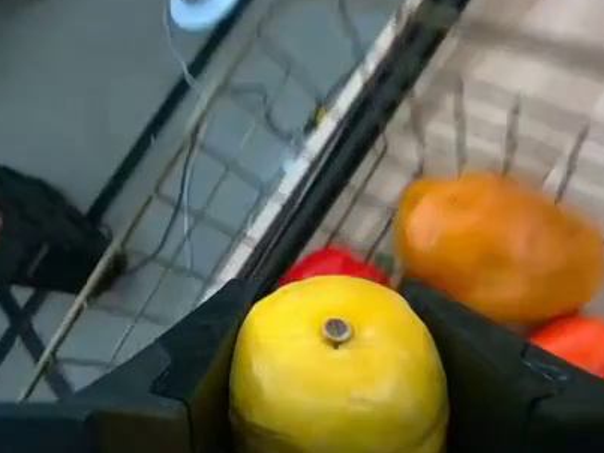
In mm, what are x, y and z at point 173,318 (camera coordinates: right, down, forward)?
(-368, 261, 1370)

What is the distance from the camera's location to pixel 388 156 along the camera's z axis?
30.5cm

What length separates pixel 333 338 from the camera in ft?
0.26

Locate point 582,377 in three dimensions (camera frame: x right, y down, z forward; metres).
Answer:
(0.037, 0.020, 0.066)

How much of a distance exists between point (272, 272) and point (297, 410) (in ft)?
0.73

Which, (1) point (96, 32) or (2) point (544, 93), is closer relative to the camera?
(2) point (544, 93)

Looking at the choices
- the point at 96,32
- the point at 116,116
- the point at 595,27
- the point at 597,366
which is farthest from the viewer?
the point at 96,32

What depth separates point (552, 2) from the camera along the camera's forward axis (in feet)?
0.95

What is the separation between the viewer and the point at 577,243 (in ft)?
0.69

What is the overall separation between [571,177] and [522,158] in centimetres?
2.7

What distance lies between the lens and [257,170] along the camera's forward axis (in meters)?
1.39

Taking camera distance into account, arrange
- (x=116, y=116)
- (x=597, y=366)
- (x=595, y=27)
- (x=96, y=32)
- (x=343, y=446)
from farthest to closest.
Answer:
(x=96, y=32), (x=116, y=116), (x=595, y=27), (x=597, y=366), (x=343, y=446)

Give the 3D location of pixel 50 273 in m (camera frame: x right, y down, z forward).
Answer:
(-0.667, 0.125, 1.256)

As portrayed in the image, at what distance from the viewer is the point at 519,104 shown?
277 millimetres

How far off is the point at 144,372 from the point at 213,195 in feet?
4.46

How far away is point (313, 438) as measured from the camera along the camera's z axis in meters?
0.07

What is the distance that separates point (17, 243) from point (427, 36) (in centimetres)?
118.3

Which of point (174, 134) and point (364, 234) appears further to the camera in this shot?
point (174, 134)

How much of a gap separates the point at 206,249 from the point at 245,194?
19.4 cm

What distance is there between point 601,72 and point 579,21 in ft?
0.12

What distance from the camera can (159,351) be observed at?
0.234ft

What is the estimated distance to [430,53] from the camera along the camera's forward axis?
12.22 inches
